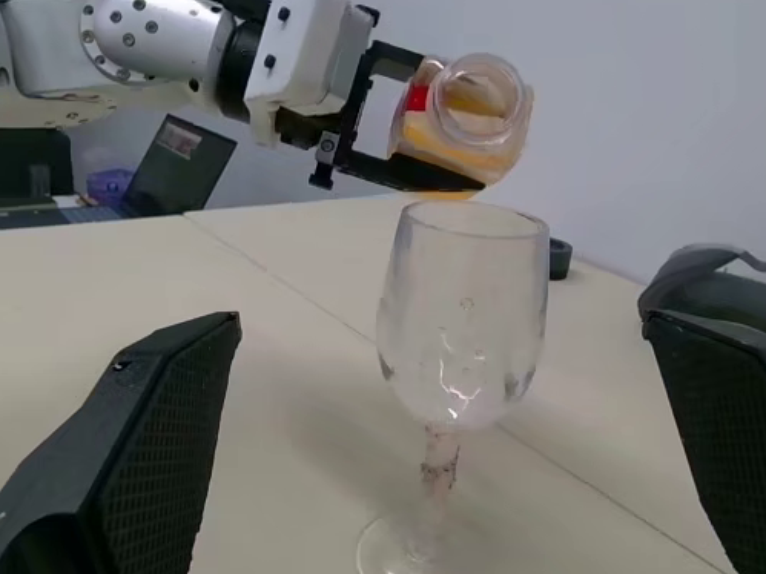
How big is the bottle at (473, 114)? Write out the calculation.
Physical size: about 5.7 cm
Edge pixels: (405, 93), (528, 132)
Size in the image = sqrt((528 - 405)^2 + (132 - 93)^2) = 129 px
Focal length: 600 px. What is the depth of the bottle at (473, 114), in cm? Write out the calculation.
Distance = focal length * physical size / size in the image = 600 * 5.7 / 129 = 26.5 cm
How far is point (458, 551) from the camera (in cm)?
29.5
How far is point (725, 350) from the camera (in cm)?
7.9
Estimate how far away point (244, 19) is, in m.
0.28
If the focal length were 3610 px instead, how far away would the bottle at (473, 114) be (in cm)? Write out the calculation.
Distance = focal length * physical size / size in the image = 3610 * 5.7 / 129 = 159.5 cm
